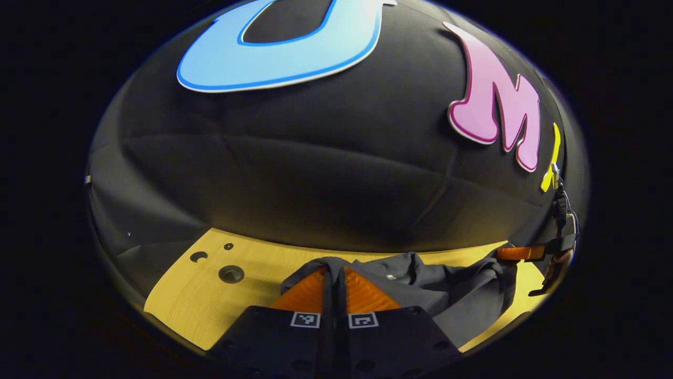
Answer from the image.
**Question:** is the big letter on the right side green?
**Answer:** no, it's pink

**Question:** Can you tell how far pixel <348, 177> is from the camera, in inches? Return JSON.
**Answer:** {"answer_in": 8.4}

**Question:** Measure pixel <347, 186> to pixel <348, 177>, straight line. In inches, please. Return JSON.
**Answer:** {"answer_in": 0.6}

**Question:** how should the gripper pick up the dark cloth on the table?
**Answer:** pinch a fold and lift gently

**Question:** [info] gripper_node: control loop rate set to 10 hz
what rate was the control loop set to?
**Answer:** 10 hz

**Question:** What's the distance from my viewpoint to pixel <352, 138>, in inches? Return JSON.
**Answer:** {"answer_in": 7.2}

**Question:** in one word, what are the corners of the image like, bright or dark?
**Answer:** dark

